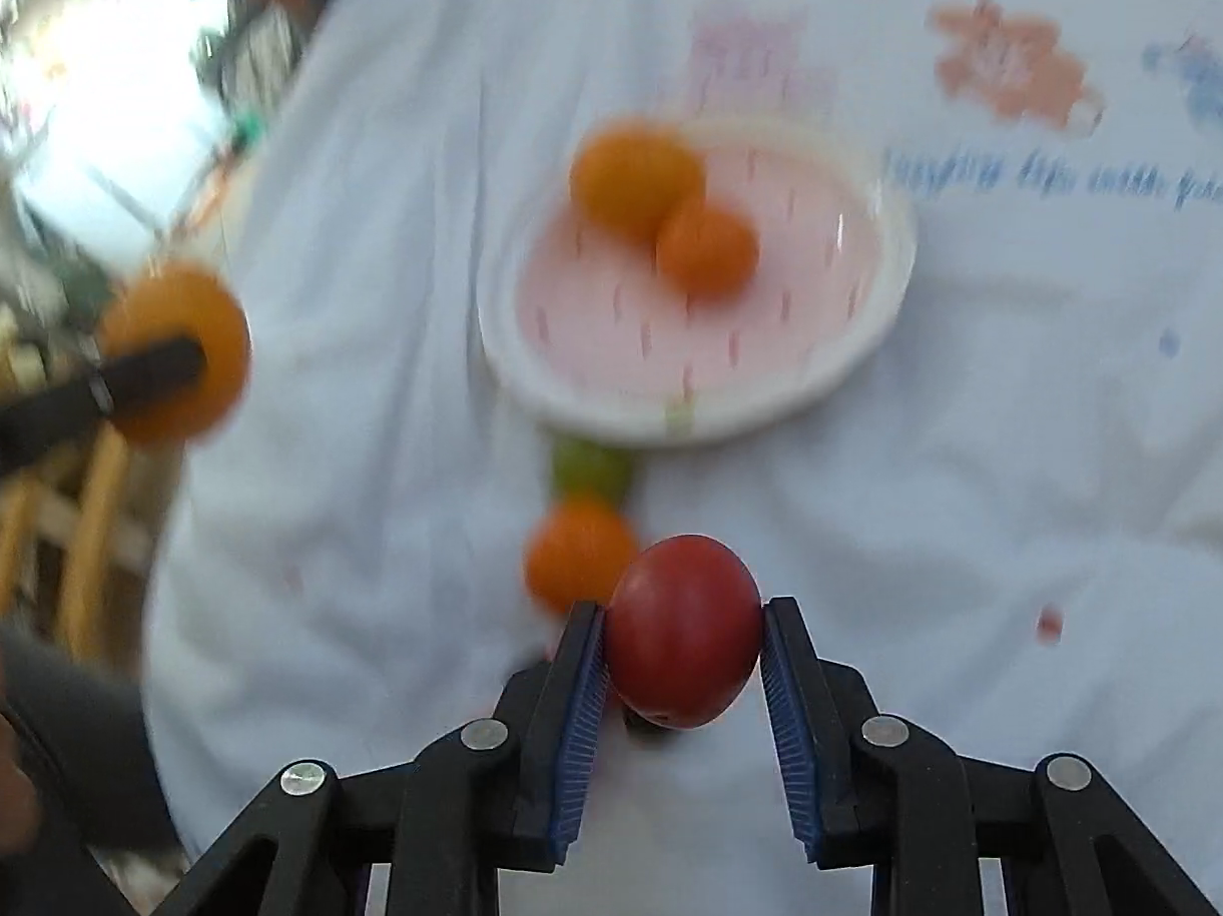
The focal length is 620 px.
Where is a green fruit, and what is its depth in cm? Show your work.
Location: (584, 467)
Endpoints: (552, 465), (631, 477)
Size in the image = sqrt((631 - 552)^2 + (477 - 465)^2) = 80 px
Actual size: about 3.2 cm
Depth = focal length * actual size / size in the image = 620 * 3.2 / 80 = 24.8 cm
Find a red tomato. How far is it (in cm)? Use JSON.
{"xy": [684, 625], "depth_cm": 10.9}
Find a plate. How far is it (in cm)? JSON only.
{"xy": [595, 344], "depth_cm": 28.1}
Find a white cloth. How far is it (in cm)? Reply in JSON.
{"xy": [1162, 480], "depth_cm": 18.6}
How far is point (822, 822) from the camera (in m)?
0.064
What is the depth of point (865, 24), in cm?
32.4
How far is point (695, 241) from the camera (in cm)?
26.1
